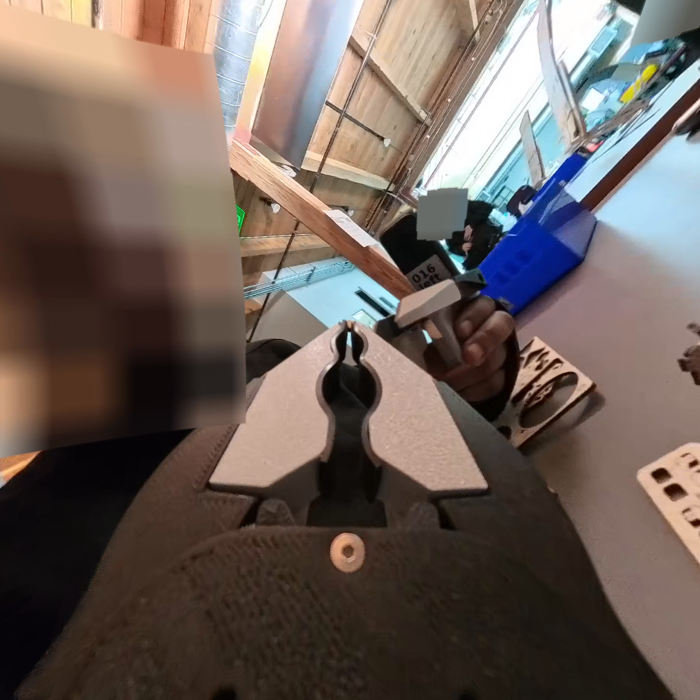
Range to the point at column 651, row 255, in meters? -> 0.256 meters
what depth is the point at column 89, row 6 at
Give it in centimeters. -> 160.6 centimeters
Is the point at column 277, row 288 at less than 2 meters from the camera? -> no
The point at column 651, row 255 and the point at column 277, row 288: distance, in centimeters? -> 432.6 centimeters
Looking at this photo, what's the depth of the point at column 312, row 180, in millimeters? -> 3980 millimeters
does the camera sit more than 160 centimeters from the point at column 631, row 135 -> no
